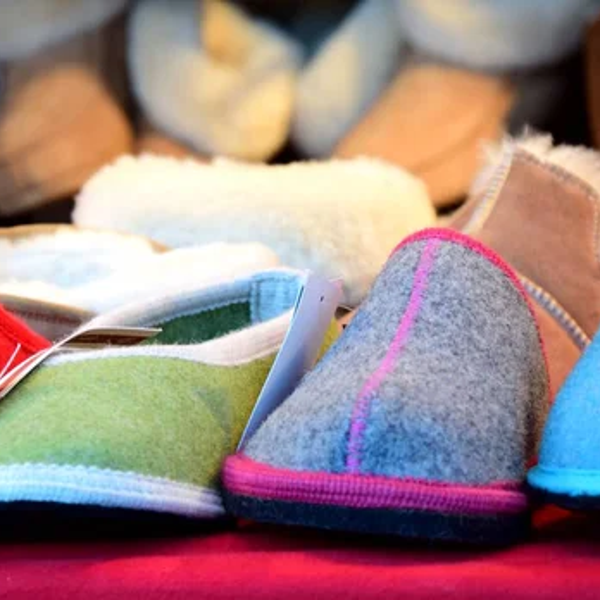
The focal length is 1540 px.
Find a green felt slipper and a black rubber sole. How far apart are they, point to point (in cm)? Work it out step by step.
Green felt slipper: pixel (133, 407), depth ≈ 52.6 cm
Black rubber sole: pixel (388, 523), depth ≈ 47.2 cm
Difference in the image plane ≈ 8.4 cm
Depth difference = 52.6 - 47.2 = 5.4 cm
Total distance = √(difference in the image plane² + depth difference²) = √(8.4² + 5.4²) = 10.0 cm
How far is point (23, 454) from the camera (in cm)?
49.6
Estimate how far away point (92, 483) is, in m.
0.49
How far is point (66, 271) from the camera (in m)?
0.75
